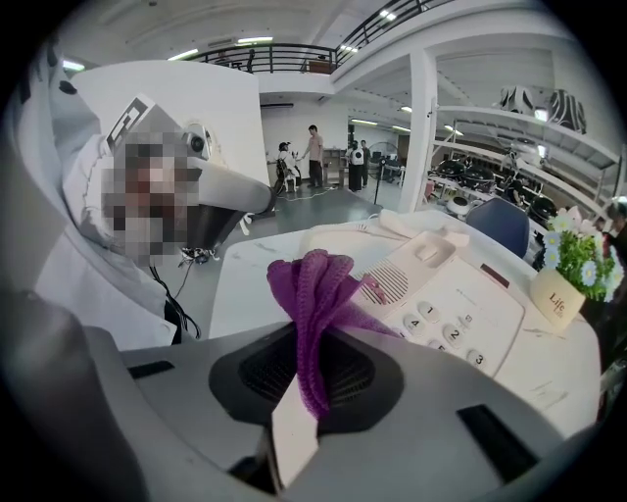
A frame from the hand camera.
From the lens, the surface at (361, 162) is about 343 cm away.
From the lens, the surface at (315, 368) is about 9 cm away.
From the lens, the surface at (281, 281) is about 12 cm away.
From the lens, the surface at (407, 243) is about 17 cm away.
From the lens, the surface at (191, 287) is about 120 cm away.
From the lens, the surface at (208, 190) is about 9 cm away.
